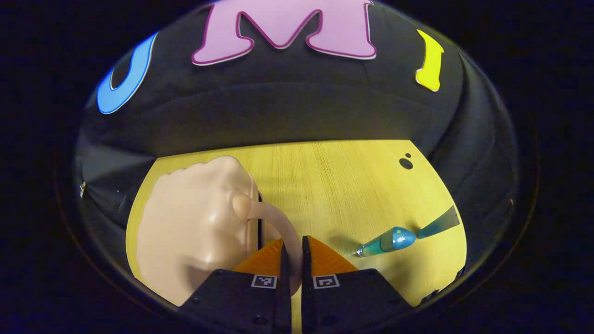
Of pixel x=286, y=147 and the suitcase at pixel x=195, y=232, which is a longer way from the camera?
Pixel x=286, y=147.
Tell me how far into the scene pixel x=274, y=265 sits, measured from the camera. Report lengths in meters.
0.080 m.
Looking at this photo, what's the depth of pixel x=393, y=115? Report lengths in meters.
0.381 m.
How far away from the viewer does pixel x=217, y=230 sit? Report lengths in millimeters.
109 mm.
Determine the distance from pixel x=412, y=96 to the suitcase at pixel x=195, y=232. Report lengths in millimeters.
577 mm.
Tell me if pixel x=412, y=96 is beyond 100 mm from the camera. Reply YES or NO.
YES.
